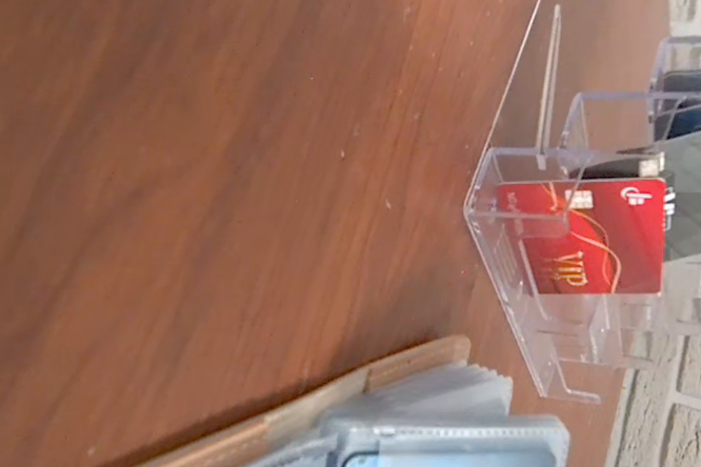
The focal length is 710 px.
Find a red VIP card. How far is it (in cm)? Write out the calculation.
Pixel: (603, 258)
Edge pixels: (524, 236), (664, 236)
Size in pixels = 664 - 524 = 140 px
Real size ~ 4.9 cm
Depth = focal length * real size / size in pixels = 710 * 4.9 / 140 = 24.9 cm
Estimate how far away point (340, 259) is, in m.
0.15
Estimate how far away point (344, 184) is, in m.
0.15
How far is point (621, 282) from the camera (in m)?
0.28
